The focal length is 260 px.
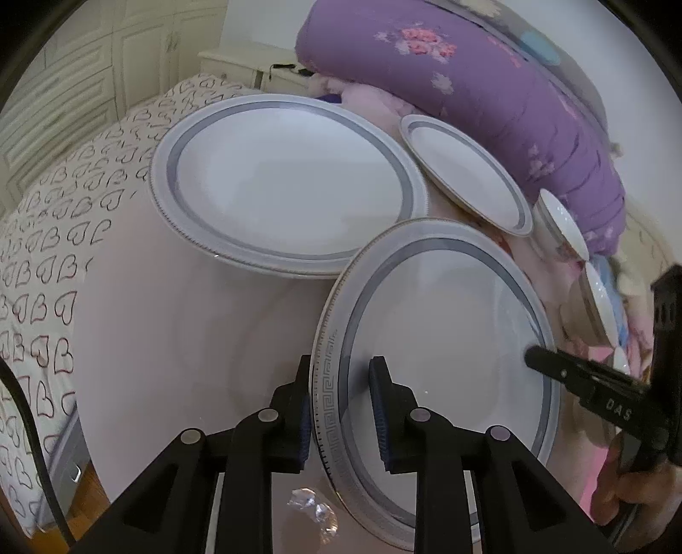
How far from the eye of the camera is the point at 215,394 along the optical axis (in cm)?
11.9

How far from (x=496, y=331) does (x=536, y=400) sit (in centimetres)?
6.5

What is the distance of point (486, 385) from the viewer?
0.145 metres

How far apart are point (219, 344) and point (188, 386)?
2.8 cm

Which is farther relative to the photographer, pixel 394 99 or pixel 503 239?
pixel 394 99

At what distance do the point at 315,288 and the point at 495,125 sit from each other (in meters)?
0.482

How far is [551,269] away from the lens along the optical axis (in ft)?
0.924

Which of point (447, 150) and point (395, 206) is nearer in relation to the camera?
point (395, 206)

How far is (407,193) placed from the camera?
7.47 inches

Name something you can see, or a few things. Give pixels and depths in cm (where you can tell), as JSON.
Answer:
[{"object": "large plate", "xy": [290, 183]}, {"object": "purple quilt", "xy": [489, 85]}, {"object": "held plate", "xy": [443, 366], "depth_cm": 13.9}, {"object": "smaller plate", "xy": [466, 174], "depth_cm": 29.4}]

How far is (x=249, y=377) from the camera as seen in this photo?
0.420 feet

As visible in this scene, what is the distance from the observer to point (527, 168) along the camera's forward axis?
1.312 feet

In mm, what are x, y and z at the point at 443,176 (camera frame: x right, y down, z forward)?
(117, -135, 266)

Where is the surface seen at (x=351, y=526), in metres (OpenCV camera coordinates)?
(0.007, 0.125, 0.107)

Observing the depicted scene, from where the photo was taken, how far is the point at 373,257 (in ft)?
0.397

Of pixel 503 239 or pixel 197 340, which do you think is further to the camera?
pixel 503 239

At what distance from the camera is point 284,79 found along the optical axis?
78.9cm

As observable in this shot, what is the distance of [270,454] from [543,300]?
31.3 centimetres
